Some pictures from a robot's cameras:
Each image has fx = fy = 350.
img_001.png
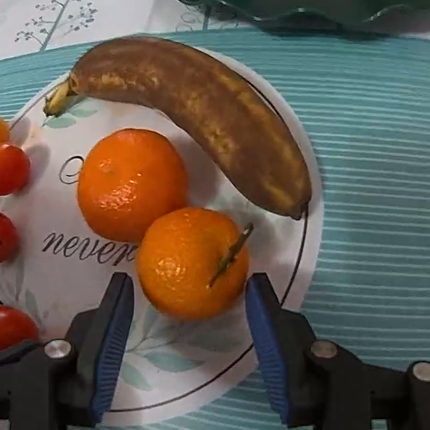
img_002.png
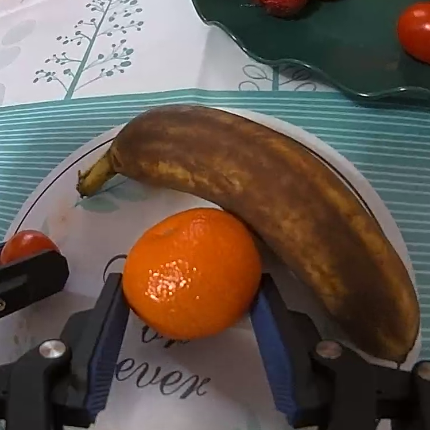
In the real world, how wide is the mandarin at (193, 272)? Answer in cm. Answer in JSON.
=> {"result_cm": 4}
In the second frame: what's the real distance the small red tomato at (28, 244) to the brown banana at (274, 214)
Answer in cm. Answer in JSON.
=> {"result_cm": 10}
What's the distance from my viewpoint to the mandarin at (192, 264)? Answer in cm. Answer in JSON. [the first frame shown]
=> {"result_cm": 11}
